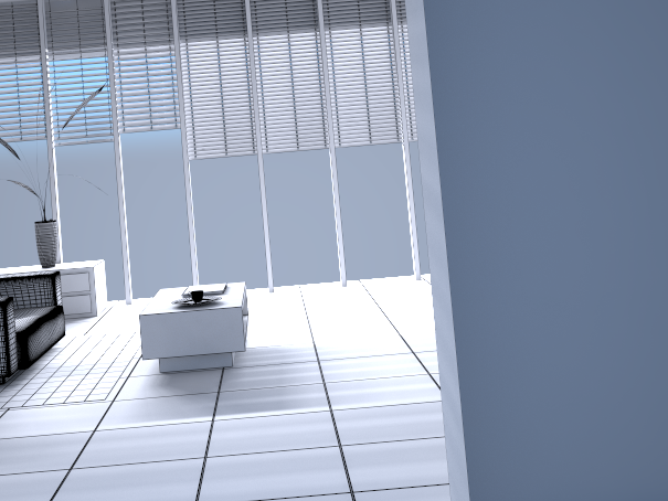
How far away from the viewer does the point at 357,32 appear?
948 cm

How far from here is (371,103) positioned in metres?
9.56

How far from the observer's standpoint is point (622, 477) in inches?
136

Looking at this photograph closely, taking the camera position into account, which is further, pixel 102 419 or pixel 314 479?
pixel 102 419

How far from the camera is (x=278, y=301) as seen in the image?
8.94 m

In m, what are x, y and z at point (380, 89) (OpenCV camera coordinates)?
(0.46, -1.58, 9.55)

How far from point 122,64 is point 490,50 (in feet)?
22.0

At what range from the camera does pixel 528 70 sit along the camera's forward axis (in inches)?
130

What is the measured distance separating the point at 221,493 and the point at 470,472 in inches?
43.6

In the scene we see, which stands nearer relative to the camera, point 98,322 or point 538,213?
point 538,213

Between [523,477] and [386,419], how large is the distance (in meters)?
1.52

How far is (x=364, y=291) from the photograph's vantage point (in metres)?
9.14

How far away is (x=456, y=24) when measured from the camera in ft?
10.8

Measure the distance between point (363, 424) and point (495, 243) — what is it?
1.77 metres

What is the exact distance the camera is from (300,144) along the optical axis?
31.4 feet

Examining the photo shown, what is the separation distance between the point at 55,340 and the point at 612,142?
16.2ft

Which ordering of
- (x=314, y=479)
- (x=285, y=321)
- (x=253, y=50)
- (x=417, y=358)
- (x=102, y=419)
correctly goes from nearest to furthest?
(x=314, y=479), (x=102, y=419), (x=417, y=358), (x=285, y=321), (x=253, y=50)

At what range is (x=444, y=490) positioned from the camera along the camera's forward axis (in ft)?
12.8

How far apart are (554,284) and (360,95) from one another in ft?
21.0

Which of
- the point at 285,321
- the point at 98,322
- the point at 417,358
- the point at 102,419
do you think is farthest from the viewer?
the point at 98,322

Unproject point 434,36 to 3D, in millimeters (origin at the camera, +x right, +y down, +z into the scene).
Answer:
(345, -725, 3278)

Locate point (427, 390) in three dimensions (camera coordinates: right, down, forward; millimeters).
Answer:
(495, 732, 5420)

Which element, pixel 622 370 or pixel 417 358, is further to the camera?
pixel 417 358
